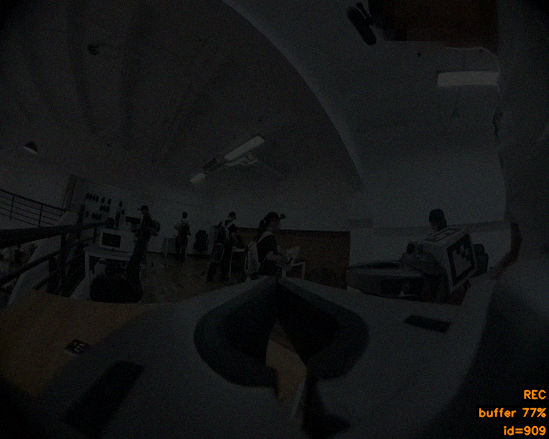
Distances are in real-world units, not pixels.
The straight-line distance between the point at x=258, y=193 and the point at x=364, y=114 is 3.43m.
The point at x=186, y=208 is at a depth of 5.35m.
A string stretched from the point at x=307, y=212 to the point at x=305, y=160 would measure 1.32m.
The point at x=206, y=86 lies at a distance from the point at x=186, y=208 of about 4.78m.
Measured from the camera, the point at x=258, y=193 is 4.42m away.
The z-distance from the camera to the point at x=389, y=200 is 2.17m.
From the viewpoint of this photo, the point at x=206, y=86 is 1.69m away.
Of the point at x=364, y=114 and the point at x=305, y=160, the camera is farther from the point at x=305, y=160.
